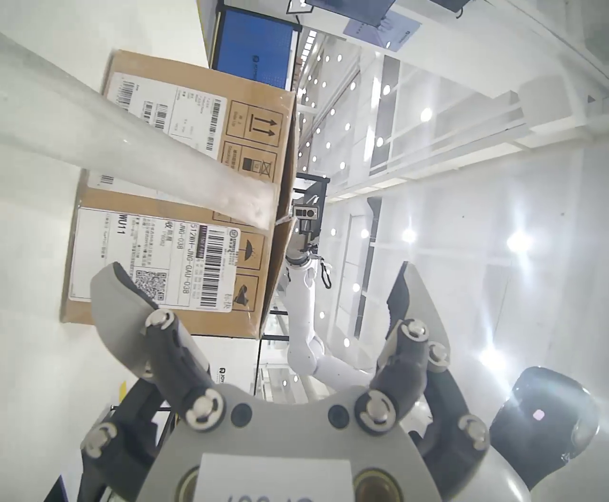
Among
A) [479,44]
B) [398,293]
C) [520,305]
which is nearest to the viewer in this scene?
[398,293]

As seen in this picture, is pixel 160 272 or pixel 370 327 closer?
pixel 160 272

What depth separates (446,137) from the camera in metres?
4.03

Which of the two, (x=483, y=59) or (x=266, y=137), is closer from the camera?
(x=266, y=137)

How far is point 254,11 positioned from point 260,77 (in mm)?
882

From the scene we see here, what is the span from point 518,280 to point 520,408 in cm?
460.8

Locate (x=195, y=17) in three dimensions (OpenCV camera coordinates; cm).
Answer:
(-15.8, -39.4, 34.7)

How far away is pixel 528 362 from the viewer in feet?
10.98

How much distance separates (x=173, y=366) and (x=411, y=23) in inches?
157.30

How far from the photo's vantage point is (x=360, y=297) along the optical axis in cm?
548.7

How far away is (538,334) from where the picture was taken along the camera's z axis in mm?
3293

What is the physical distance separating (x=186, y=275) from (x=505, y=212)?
17.563 feet

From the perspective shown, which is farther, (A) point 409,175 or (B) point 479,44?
(A) point 409,175

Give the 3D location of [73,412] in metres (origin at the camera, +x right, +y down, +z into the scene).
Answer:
(-0.199, 0.143, 0.188)

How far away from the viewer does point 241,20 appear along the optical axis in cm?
276.8

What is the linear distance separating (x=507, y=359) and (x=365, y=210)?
13.013 feet

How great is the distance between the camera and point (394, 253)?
504.9cm

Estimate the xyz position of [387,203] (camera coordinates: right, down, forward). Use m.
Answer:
(2.288, -1.232, 5.378)

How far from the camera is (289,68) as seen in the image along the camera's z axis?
2948 millimetres

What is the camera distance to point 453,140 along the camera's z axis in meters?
3.95

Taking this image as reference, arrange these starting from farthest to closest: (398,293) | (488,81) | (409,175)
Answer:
1. (409,175)
2. (488,81)
3. (398,293)

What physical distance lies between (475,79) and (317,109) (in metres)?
3.55

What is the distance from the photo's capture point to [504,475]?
0.34 meters
